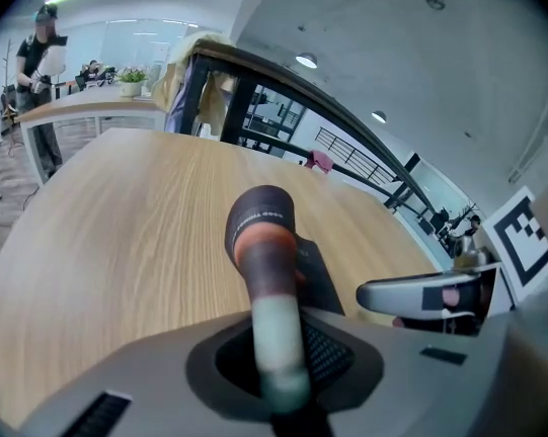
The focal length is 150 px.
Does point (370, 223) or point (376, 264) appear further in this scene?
point (370, 223)

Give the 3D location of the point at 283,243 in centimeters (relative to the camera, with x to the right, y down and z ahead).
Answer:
(0.6, 1.7, 10.1)

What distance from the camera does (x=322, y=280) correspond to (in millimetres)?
176

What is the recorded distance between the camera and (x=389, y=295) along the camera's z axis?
0.345ft

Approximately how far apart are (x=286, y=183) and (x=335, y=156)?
659.5 centimetres

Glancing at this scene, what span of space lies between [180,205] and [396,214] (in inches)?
56.08

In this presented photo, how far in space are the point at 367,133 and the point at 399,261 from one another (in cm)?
59.8

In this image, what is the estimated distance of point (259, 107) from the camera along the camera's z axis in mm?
5815

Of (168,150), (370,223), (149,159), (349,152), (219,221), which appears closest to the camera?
(219,221)

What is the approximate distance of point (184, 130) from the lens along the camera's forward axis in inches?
16.91

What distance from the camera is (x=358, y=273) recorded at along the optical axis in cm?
22.3

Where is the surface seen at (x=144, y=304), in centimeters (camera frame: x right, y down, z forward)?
(-10.3, 6.6, 8.7)

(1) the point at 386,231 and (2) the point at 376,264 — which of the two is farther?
(1) the point at 386,231

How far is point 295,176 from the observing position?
1.368ft

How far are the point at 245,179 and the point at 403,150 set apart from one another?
6420 mm

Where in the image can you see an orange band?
(264, 236)

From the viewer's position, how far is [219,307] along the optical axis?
0.373 feet

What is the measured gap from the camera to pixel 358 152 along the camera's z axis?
542.5 centimetres
